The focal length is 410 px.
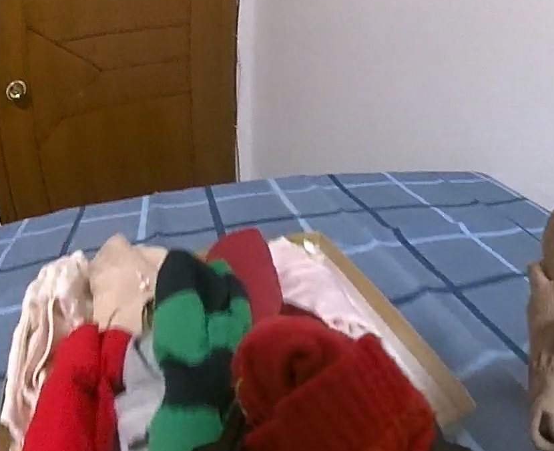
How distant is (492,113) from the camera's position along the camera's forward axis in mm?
716

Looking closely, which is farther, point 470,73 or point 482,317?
point 470,73

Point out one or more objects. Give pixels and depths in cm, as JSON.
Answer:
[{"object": "wooden door", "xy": [109, 26], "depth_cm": 111.9}, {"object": "shallow cardboard drawer box", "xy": [410, 347], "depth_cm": 28.8}, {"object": "rolled dark-red knit garment", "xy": [336, 440], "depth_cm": 8.2}, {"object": "white wall", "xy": [543, 19], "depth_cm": 56.6}]

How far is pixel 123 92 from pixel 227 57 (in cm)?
38.5

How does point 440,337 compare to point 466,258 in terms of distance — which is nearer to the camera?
point 440,337

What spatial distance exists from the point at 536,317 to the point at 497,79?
731mm

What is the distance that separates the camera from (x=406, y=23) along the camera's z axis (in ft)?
2.764

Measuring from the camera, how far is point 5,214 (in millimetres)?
1114

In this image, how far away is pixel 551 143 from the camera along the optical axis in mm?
617

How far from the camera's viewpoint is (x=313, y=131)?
124.1 cm

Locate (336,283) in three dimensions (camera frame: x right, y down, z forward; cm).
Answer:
(5.1, 5.0, 34.9)

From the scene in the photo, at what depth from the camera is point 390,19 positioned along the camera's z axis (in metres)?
0.878

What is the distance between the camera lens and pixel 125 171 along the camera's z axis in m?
1.331

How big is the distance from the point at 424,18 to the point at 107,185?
3.504 feet

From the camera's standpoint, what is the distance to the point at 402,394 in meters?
0.089

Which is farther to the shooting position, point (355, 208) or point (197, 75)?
point (197, 75)

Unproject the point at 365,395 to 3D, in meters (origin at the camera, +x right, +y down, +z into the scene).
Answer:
(0.020, 0.039, 0.086)

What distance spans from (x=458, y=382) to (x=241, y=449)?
0.197 meters
